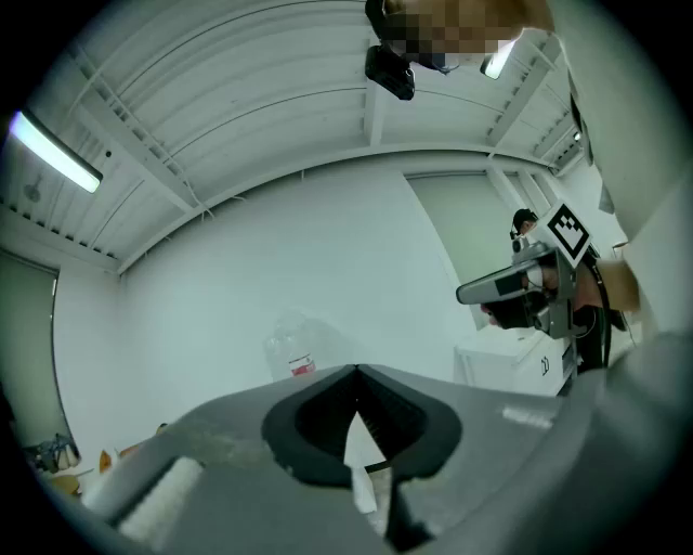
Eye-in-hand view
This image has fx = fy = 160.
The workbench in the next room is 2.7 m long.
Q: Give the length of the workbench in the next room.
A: 2.7 m
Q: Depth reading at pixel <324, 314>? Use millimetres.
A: 1066
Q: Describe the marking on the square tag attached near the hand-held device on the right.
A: It has a blocky black-and-white pattern, like a printed fiducial marker.
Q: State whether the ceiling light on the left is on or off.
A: It is on.
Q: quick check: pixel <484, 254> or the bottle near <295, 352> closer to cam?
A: bottle near <295, 352>
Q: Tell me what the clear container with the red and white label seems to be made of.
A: It seems to be made of transparent plastic.
